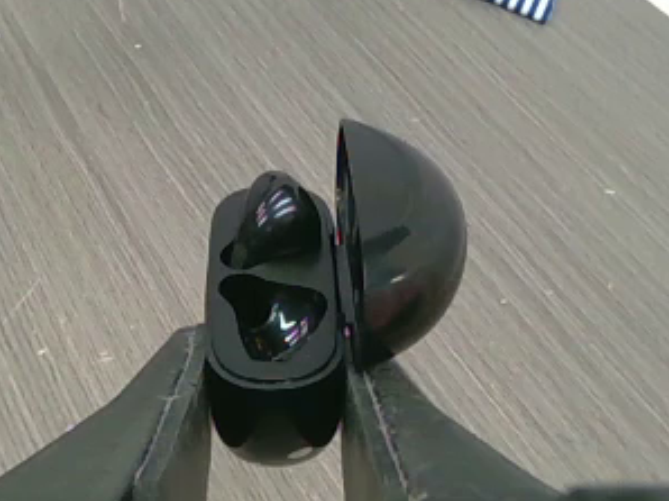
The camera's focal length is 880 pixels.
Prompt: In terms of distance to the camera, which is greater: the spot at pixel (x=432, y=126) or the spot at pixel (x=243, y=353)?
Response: spot at pixel (x=432, y=126)

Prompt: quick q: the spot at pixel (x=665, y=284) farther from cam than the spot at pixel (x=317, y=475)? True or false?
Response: True

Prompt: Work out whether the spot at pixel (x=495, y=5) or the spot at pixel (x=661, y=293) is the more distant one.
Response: spot at pixel (x=495, y=5)

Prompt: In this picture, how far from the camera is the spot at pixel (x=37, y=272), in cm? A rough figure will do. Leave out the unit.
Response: 34

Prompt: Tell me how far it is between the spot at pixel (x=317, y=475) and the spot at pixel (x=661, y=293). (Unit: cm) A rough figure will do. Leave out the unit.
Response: 21

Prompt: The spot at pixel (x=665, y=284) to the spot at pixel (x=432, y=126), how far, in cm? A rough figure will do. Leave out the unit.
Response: 15

